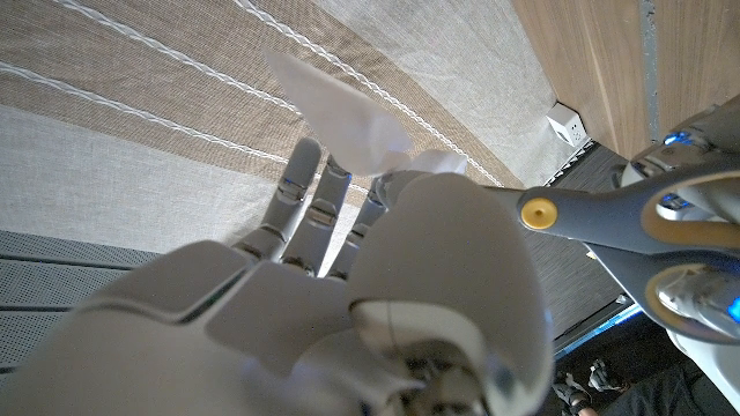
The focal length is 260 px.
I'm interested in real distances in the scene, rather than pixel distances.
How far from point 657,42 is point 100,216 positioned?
859mm

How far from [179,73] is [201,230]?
269mm

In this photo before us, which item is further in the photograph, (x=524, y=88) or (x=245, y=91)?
(x=524, y=88)

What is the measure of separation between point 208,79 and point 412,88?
1.182 ft

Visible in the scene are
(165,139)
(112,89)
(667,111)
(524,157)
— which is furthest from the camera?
(524,157)

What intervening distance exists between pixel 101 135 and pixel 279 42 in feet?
0.893

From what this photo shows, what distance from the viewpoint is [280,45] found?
1.228 feet

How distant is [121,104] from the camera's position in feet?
1.122

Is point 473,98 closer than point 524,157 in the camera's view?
Yes

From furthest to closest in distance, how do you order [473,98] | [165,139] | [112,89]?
1. [473,98]
2. [165,139]
3. [112,89]

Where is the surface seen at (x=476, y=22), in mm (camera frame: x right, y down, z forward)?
(202, -355, 508)

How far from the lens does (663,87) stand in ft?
1.341

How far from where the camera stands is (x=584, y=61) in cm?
50.0

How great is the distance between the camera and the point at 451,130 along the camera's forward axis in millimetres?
641

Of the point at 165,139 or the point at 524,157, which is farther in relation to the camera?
the point at 524,157

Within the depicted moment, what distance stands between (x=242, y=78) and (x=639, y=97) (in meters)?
0.684

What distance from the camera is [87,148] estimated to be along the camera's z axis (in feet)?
1.170

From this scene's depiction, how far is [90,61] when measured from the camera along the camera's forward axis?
0.307m

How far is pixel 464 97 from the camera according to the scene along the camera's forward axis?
599 millimetres

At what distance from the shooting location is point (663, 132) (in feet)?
1.652

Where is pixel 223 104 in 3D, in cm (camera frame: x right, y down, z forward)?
(-22.8, -15.7, 38.8)

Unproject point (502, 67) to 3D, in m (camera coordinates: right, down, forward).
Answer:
(0.293, -0.317, 0.590)

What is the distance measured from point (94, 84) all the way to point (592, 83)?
0.845 metres
